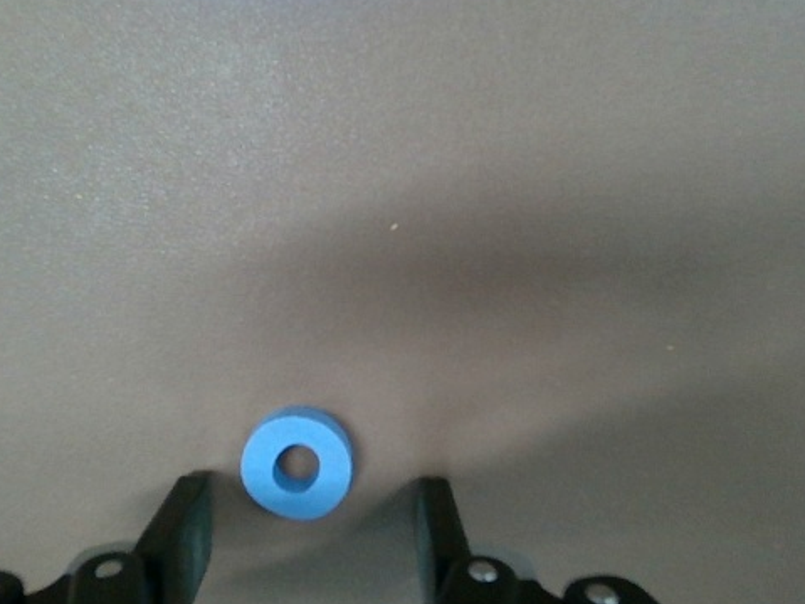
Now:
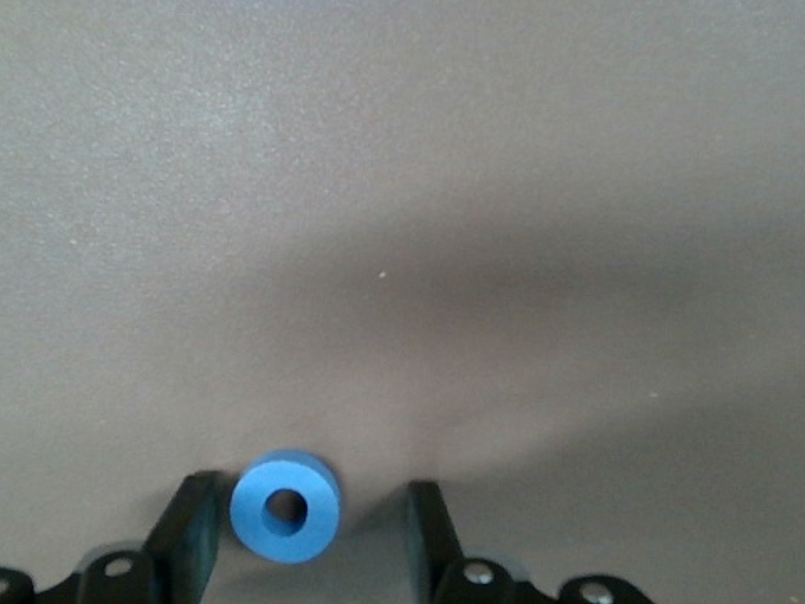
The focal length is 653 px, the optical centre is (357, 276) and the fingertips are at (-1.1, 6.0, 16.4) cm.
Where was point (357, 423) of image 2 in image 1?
[363, 410]
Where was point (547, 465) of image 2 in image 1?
[555, 453]
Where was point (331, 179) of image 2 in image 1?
[337, 163]
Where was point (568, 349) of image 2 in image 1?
[575, 335]
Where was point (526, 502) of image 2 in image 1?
[535, 490]
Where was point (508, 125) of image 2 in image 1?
[513, 113]
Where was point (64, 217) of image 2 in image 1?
[69, 172]
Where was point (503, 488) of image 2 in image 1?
[512, 477]
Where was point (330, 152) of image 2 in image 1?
[333, 141]
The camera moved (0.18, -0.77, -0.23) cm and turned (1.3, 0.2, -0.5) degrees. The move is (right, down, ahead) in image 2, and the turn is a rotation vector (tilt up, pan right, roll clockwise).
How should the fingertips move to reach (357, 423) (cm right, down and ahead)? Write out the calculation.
Match in image 1: (363, 410)
Lens distortion: small
Corrected for the turn = (363, 410) rotated by (-1.3, -0.2, 0.5) degrees = (360, 426)
Shift in x = 360 - 357 = 3 px, too small to triangulate
Depth by eye: about 15.3 cm
Right of the camera = (x - centre x) * depth / focal length = (357 - 357) * 15.3 / 653 = 0.0 cm
Down from the camera = (y - centre y) * depth / focal length = (423 - 276) * 15.3 / 653 = 3.4 cm
Offset = (right, down, depth) - fingertips = (0.0, 3.4, 15.3) - (-1.1, 6.0, 16.4) = (1.1, -2.6, -1.1) cm
Would closing now pinch that exact spot? no
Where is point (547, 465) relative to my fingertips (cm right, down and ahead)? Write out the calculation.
Match in image 1: (555, 453)
Lens distortion: small
Corrected for the turn = (555, 453) rotated by (-1.3, -0.2, 0.5) degrees = (552, 471)
Shift in y = 471 - 465 = 6 px, too small to triangulate
Depth by eye: about 15.2 cm
Right of the camera = (x - centre x) * depth / focal length = (547 - 357) * 15.2 / 653 = 4.4 cm
Down from the camera = (y - centre y) * depth / focal length = (465 - 276) * 15.2 / 653 = 4.4 cm
Offset = (right, down, depth) - fingertips = (4.4, 4.4, 15.2) - (-1.1, 6.0, 16.4) = (5.5, -1.6, -1.2) cm
Would closing now pinch that exact spot? no
